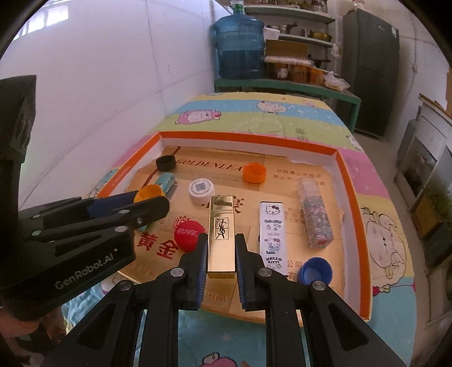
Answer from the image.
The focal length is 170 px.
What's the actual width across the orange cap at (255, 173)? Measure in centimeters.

~3.0 centimeters

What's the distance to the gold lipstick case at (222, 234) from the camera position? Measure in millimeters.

~113 millimeters

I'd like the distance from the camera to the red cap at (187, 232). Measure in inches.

~6.2 inches

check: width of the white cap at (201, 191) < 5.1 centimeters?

yes

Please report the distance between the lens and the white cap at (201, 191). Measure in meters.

~0.191 meters

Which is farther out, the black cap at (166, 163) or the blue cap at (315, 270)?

the black cap

